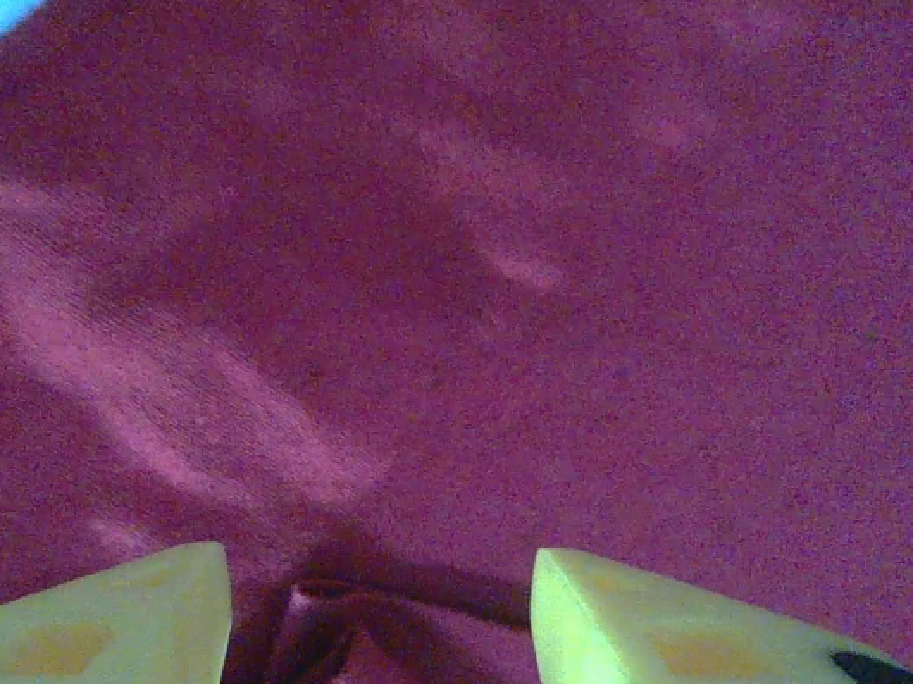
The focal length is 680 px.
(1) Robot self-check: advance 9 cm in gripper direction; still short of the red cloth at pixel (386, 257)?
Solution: No.
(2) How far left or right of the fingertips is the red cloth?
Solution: Right: 0.1 cm.
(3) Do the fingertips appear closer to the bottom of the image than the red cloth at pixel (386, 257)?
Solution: Yes.
